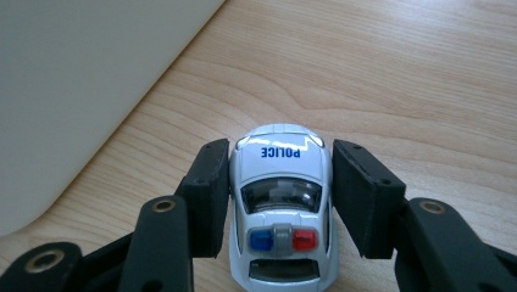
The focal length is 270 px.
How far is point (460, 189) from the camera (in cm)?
11.9
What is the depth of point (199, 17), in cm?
16.7
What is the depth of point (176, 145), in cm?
14.7
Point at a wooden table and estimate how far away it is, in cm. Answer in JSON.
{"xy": [395, 73], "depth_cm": 14.9}
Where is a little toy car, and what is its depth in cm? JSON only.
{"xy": [281, 213], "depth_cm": 8.1}
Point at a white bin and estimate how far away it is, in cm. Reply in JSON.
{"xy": [74, 79], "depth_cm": 11.5}
